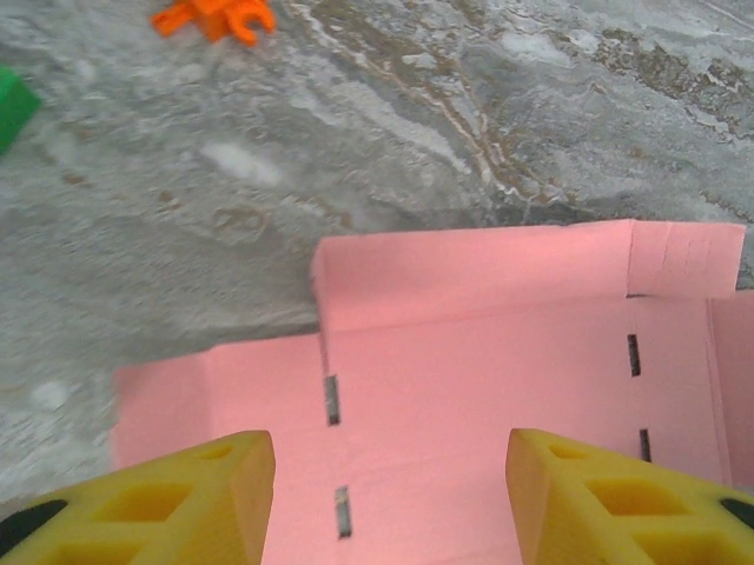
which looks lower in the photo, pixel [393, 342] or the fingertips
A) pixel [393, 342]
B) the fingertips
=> B
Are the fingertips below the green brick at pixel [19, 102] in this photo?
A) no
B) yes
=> B
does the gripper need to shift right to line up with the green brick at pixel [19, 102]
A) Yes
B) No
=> B
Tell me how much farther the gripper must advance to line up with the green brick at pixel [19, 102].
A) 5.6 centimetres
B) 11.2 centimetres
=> B
